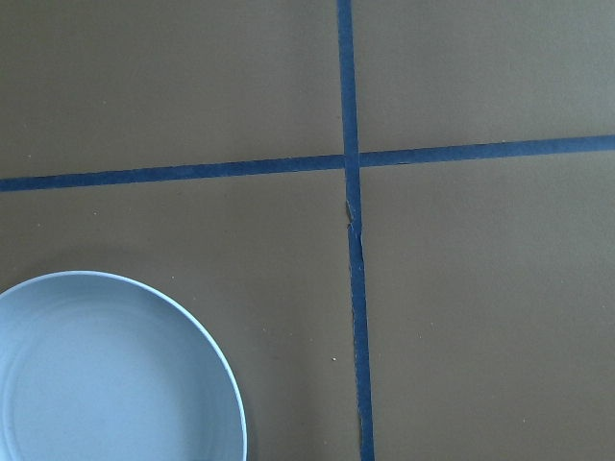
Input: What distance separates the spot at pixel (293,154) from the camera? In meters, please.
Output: 0.317 m.
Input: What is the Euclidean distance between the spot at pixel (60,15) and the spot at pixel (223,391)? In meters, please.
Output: 0.300 m.
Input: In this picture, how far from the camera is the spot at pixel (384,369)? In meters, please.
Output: 0.314 m.
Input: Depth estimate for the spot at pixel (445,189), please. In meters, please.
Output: 0.309 m.
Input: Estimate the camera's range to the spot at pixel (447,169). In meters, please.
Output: 0.308 m.
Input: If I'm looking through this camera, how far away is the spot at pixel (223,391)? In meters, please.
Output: 0.306 m.
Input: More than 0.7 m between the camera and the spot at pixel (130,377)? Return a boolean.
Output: False
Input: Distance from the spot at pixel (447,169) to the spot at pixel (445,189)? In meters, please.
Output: 0.014 m.
